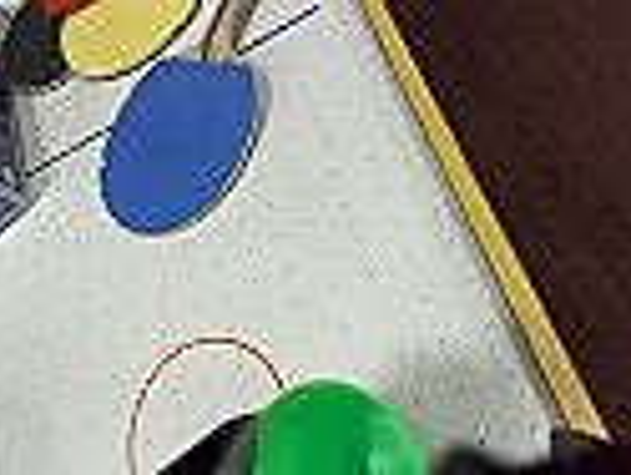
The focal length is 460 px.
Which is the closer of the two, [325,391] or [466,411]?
[325,391]

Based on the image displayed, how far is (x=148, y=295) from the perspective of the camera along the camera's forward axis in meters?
0.347

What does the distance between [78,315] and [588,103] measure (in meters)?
1.122

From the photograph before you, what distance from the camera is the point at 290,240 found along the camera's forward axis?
1.017ft

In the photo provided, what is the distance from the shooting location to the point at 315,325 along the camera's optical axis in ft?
0.922

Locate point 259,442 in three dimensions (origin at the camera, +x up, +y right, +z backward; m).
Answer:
(-0.086, -0.023, -0.192)

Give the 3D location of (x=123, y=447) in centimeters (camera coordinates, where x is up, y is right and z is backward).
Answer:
(-14.1, -12.9, -31.1)

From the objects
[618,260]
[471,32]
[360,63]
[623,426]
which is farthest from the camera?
[471,32]

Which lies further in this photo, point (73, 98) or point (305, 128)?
point (73, 98)

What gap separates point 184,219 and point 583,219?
901 mm

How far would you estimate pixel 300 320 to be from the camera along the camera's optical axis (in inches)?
11.27

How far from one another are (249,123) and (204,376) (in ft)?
0.603

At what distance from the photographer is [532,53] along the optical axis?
3.761 ft

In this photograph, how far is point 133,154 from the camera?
39.4cm

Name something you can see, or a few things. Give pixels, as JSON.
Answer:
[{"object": "green bowl", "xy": [335, 432]}]

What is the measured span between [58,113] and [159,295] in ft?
0.891

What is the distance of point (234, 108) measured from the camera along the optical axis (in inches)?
14.06

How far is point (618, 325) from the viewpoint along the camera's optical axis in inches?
33.57
